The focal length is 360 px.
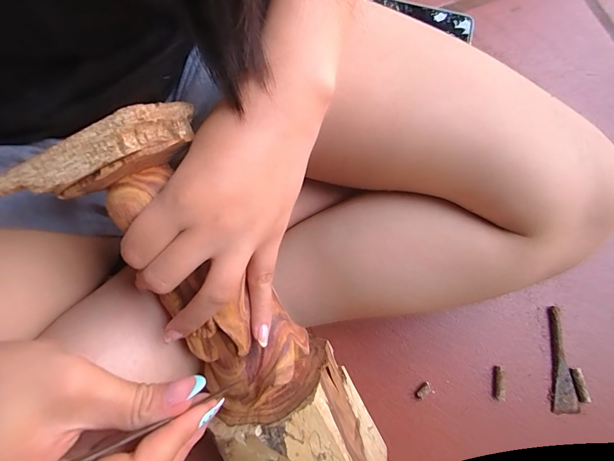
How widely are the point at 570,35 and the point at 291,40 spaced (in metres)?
0.46

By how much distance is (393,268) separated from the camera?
0.26 metres

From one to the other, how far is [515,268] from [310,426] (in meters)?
0.18

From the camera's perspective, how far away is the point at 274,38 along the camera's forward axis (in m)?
0.18

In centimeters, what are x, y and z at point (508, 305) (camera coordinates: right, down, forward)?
(21.0, 7.8, 37.1)

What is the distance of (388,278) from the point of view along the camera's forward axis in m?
0.26

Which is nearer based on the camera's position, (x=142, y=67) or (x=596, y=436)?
(x=142, y=67)

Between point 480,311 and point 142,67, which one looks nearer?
point 142,67

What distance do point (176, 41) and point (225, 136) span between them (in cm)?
10.9

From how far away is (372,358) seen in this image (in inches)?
13.90

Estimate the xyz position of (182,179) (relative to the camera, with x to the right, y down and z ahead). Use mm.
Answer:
(-63, -26, 181)

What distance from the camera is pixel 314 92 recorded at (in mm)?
202

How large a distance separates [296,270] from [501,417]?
258 millimetres

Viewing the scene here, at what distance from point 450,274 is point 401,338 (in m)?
0.13

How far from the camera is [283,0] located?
182 mm

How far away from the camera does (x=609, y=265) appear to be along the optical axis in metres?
0.39

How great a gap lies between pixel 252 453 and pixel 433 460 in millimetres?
206

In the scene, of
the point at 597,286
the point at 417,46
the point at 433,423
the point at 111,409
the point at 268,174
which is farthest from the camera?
the point at 597,286

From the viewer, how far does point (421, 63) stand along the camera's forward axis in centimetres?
26.7

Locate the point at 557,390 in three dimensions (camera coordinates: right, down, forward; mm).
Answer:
(251, 160, 357)

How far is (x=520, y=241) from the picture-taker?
24.7 cm

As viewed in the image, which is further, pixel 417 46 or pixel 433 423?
pixel 433 423

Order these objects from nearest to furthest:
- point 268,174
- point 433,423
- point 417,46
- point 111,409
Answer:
1. point 111,409
2. point 268,174
3. point 417,46
4. point 433,423
